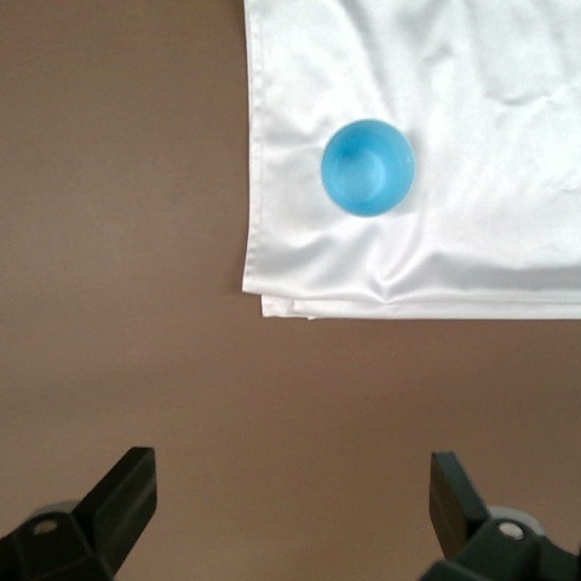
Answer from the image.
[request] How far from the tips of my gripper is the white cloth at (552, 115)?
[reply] about 43.1 cm
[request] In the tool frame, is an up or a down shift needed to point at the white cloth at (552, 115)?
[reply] up
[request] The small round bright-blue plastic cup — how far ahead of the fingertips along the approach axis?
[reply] about 29.7 cm
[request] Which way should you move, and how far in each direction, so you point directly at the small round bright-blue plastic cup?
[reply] 5.4 cm right / 15.7 cm up
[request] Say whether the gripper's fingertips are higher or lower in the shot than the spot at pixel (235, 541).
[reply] higher
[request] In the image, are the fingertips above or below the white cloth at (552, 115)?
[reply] below
